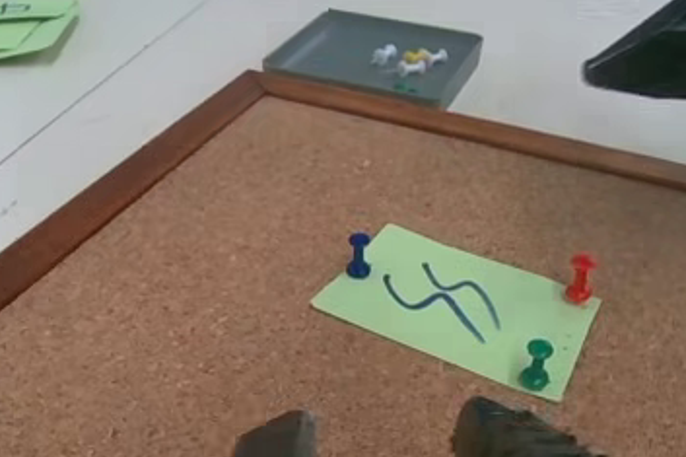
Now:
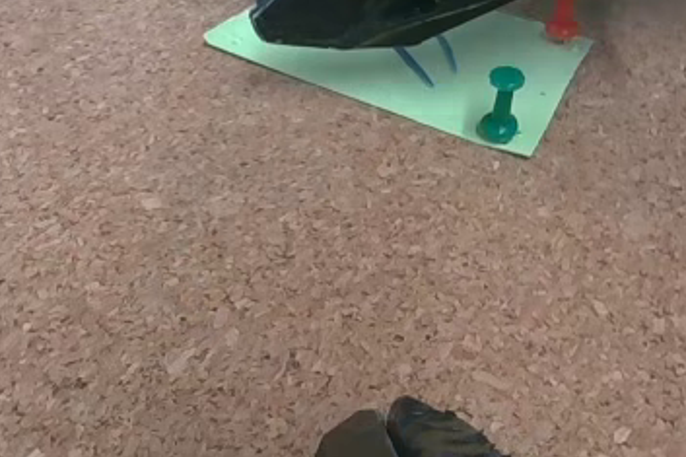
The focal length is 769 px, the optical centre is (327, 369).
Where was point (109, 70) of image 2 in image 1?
[243, 330]
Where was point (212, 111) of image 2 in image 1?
[322, 365]
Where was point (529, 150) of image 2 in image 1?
[558, 396]
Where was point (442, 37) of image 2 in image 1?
[488, 301]
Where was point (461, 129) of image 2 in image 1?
[507, 379]
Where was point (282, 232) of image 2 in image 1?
out of view
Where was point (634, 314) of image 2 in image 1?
out of view
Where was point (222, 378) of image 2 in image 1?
out of view
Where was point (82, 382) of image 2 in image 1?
out of view
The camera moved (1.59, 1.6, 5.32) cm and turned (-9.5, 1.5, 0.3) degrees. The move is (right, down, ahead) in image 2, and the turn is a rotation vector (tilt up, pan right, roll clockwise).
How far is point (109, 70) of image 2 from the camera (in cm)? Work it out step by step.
Match in image 1: (243, 330)
Lens distortion: small
With the camera's turn undone = (243, 330) rotated by (9.5, -1.5, -0.3) degrees = (220, 200)
Shift in y = 200 - 70 = 130 px
Pixels from centre = 200 - 369 = -169 px
Depth = (focal length * move down - pixels from centre * move ahead) / shift = (769 * 1.6 - (-169) * 5.32) / 130 = (1230.4 - (-899.08)) / 130 = 2129.48 / 130 = 16.4 cm
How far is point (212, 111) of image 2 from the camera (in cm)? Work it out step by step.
Match in image 1: (322, 365)
Lens distortion: small
With the camera's turn undone = (322, 365) rotated by (9.5, -1.5, -0.3) degrees = (301, 236)
Shift in y = 236 - 111 = 125 px
Pixels from centre = 236 - 369 = -133 px
Depth = (focal length * move down - pixels from centre * move ahead) / shift = (769 * 1.6 - (-133) * 5.32) / 125 = (1230.4 - (-707.56)) / 125 = 1937.96 / 125 = 15.5 cm
